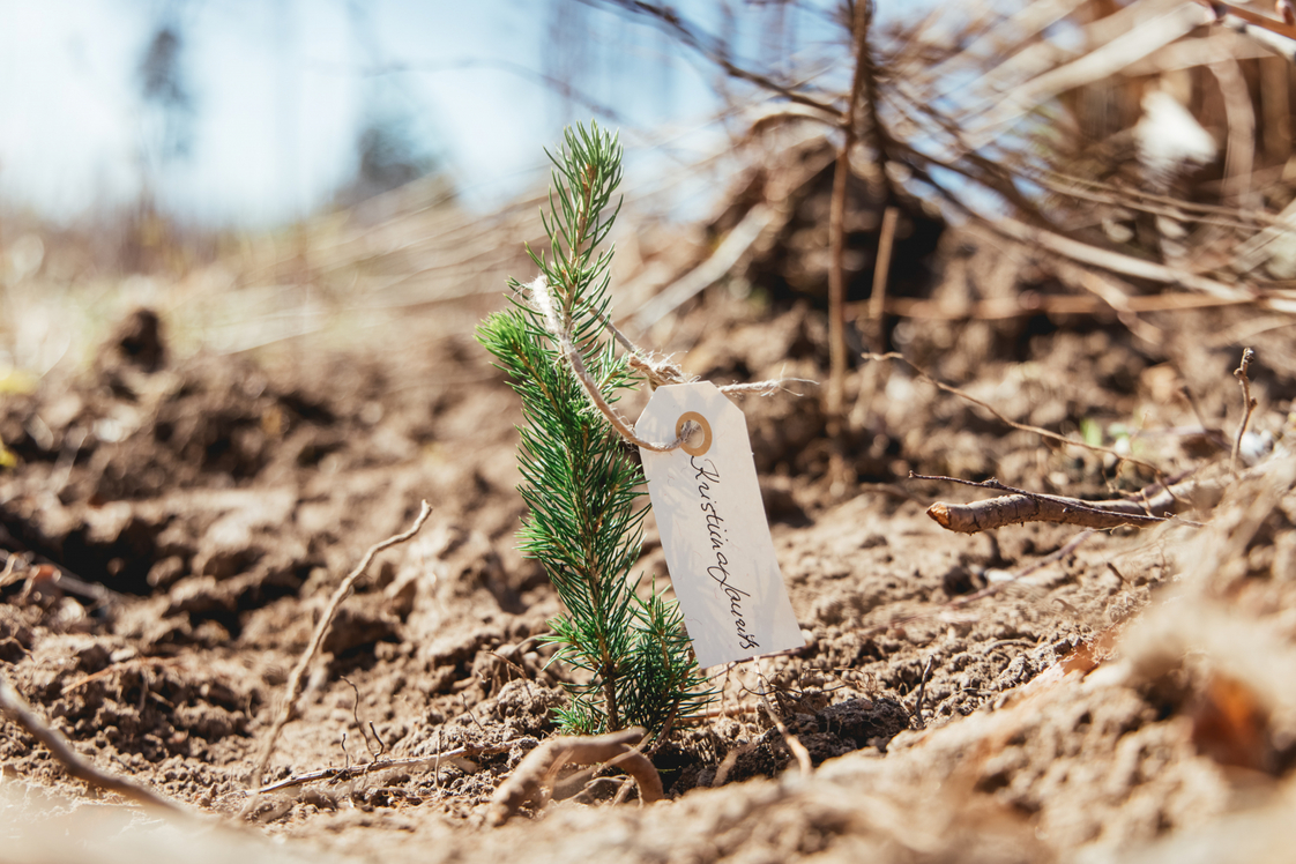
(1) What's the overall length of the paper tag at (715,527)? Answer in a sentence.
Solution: The longest measurement of the paper tag at (715,527) is around 9.8cm.
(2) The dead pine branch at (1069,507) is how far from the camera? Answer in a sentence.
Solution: The distance between the camera and the dead pine branch at (1069,507) comes out to 28.8cm.
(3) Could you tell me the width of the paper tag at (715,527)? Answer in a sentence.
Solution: The width of the paper tag at (715,527) is 3.7cm.
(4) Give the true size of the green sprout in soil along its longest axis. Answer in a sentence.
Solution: Physically, the green sprout in soil is about 20.3cm in length.
